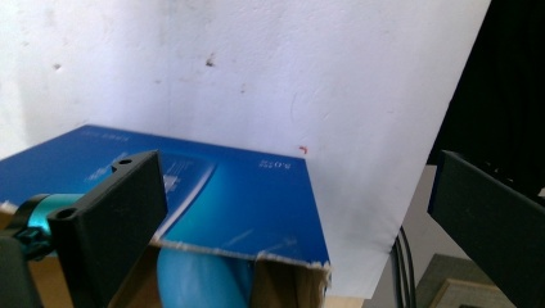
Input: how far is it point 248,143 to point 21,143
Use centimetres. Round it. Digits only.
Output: 25
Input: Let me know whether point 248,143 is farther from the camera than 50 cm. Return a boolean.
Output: False
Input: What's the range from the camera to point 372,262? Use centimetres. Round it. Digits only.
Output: 37
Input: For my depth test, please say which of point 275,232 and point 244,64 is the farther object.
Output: point 244,64
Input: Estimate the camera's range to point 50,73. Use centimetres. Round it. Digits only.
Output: 28
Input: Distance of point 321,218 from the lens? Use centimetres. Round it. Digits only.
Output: 35
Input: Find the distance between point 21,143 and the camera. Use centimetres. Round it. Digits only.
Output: 30
